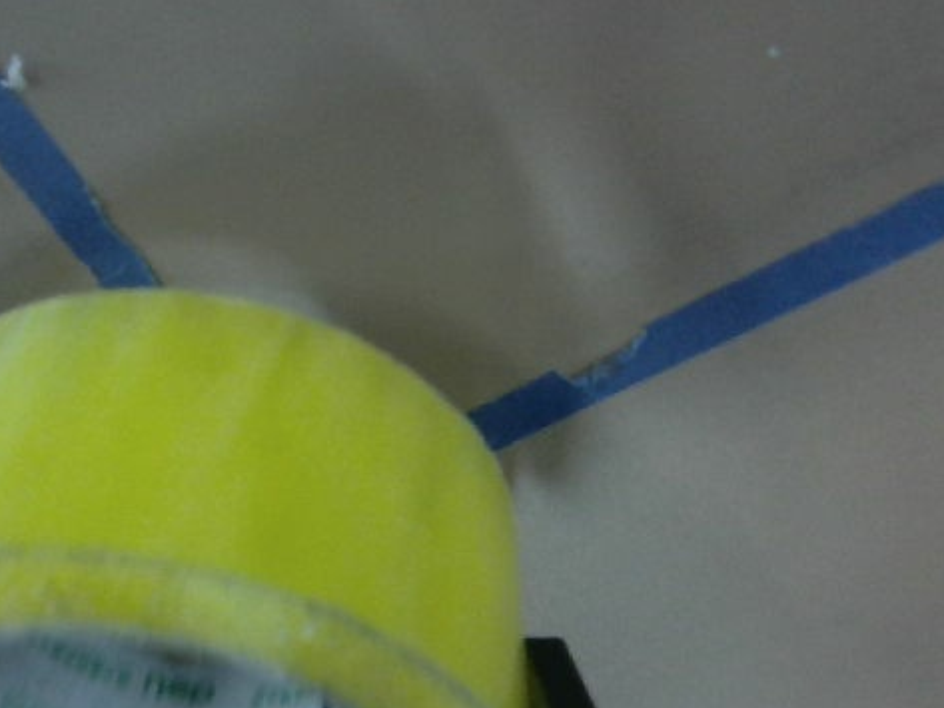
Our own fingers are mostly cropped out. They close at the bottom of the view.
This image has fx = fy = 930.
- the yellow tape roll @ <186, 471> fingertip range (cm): 8
